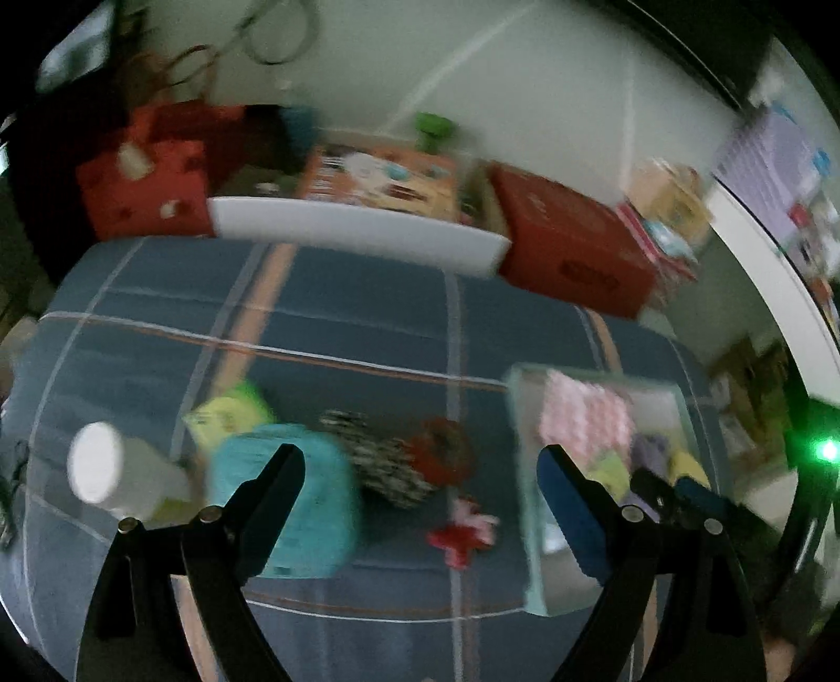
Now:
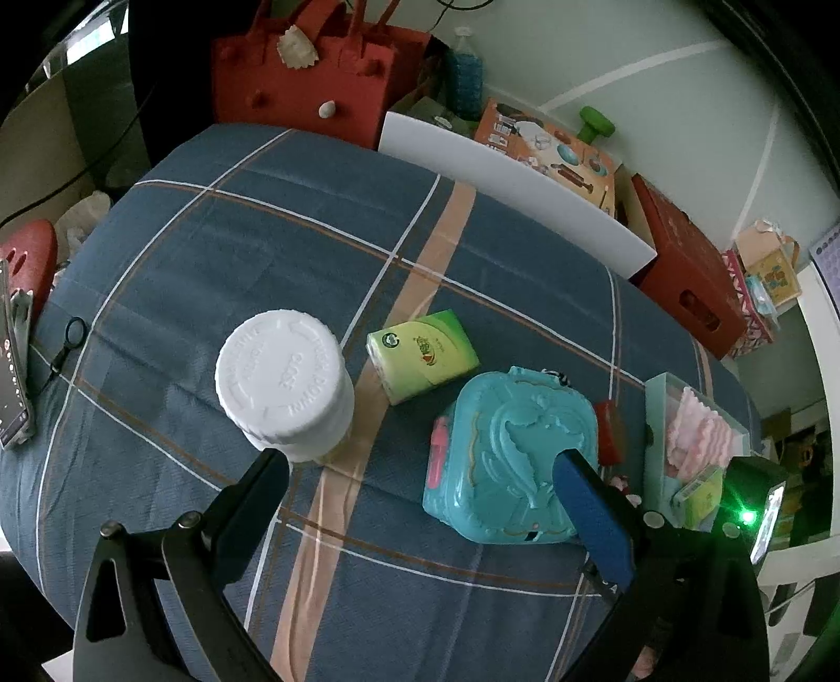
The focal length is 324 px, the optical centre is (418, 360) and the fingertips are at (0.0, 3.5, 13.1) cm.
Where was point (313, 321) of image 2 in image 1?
[109, 424]
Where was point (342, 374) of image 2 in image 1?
[129, 458]
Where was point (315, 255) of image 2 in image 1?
[155, 358]
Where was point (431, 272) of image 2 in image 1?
[244, 345]
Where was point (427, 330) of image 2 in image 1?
[227, 403]
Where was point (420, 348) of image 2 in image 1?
[221, 420]
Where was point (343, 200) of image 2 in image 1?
[175, 300]
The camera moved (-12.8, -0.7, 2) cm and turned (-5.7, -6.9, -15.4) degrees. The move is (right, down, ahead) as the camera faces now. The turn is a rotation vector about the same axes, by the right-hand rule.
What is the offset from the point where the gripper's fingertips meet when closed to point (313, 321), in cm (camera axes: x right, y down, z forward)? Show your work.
Match in image 1: (109, 424)
Lens distortion: too large to triangulate
Depth by eye: about 11.8 cm
Right of the camera: about -4.0 cm
Down from the camera: about -1.5 cm
Offset = (right, down, depth) - fingertips = (-4.0, -1.5, 11.8) - (0.0, 3.5, 13.1) = (-4.0, -5.0, -1.3) cm
Between the fingers? no
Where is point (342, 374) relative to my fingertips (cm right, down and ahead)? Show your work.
Match in image 1: (129, 458)
Lens distortion: too large to triangulate
Depth by eye: about 11.4 cm
Right of the camera = (x - centre x) * depth / focal length = (342 - 418) * 11.4 / 324 = -2.7 cm
Down from the camera = (y - centre y) * depth / focal length = (374 - 360) * 11.4 / 324 = 0.5 cm
Offset = (right, down, depth) - fingertips = (-2.7, 0.5, 11.4) - (0.0, 3.5, 13.1) = (-2.7, -3.0, -1.7) cm
Between the fingers? no
